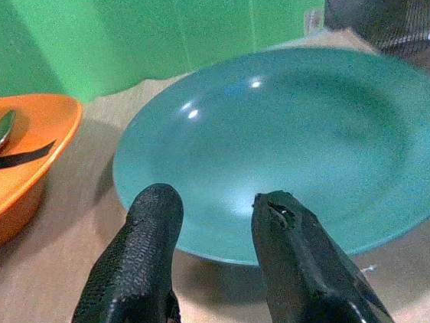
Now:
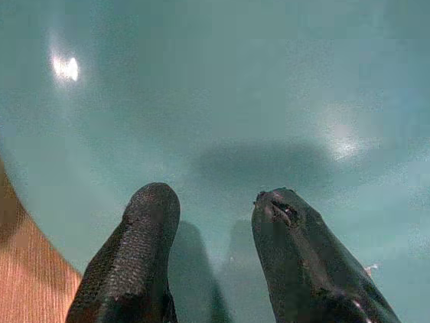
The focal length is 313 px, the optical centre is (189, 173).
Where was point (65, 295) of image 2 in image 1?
hidden
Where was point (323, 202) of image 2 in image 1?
hidden
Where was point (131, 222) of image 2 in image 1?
on the gripper
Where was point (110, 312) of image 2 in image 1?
on the gripper
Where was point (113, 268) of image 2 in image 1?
on the gripper
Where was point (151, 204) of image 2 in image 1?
on the gripper
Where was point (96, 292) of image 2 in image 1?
on the gripper
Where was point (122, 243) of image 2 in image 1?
on the gripper
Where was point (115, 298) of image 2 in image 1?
on the gripper
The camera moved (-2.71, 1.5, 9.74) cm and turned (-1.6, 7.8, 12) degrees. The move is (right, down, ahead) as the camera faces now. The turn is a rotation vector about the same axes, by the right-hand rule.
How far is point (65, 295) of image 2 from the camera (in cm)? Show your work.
In image 1: hidden, so can't triangulate
Depth ≈ 11.9 cm
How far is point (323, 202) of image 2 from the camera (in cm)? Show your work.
In image 1: hidden, so can't triangulate
Depth ≈ 11.3 cm
